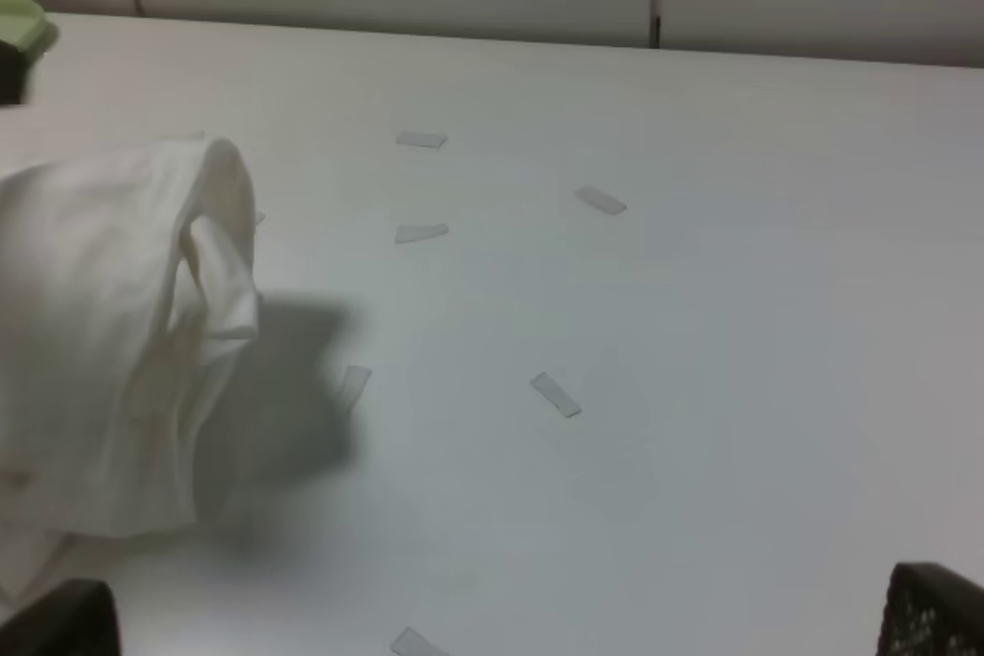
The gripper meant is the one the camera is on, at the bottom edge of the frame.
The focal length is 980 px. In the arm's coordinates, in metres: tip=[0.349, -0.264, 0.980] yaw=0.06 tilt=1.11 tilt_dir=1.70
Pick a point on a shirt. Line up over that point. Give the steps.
Shirt: pixel (88, 361)
Spot straight below the gripper: below the image
Offset right in the image ≈ -0.159 m
Offset up in the image ≈ 0.195 m
Image right, in the arm's axes = (cos(yaw), sin(yaw)) = (cos(0.06), sin(0.06)) = (0.998, 0.060)
Image up, in the arm's axes = (-sin(yaw), cos(yaw)) = (-0.060, 0.998)
Move = offset right * image right + offset up * image up = -0.159 * (0.998, 0.060) + 0.195 * (-0.060, 0.998) = (-0.170, 0.185) m
Goal = tip + move = (0.349, -0.264) + (-0.170, 0.185) = (0.179, -0.079) m
Distance to move = sqrt((-0.170)^2 + 0.185^2) = 0.251 m
Lined up to begin with (within 0.02 m)? 0.251 >= 0.02, so no
